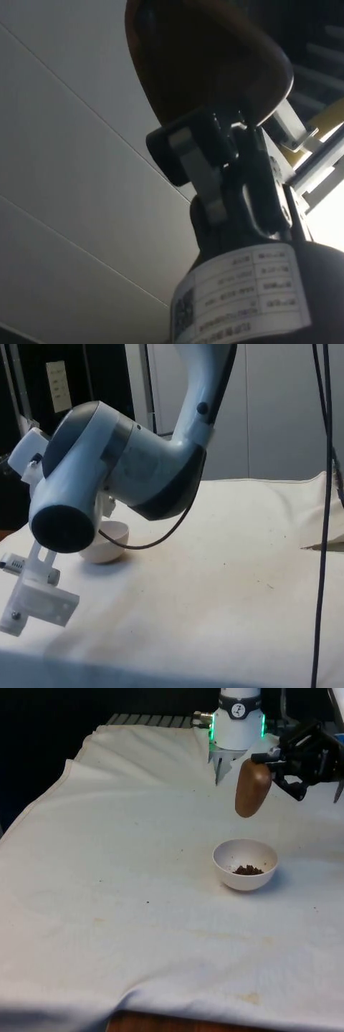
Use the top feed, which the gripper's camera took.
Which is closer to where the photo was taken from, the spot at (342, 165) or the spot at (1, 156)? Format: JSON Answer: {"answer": "spot at (1, 156)"}
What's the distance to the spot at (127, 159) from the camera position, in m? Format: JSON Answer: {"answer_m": 1.51}
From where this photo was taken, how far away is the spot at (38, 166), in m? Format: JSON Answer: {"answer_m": 1.39}
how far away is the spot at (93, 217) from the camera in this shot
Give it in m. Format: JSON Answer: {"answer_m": 1.56}
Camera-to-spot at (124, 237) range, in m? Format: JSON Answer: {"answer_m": 1.64}
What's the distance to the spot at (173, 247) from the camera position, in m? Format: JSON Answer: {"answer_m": 1.77}
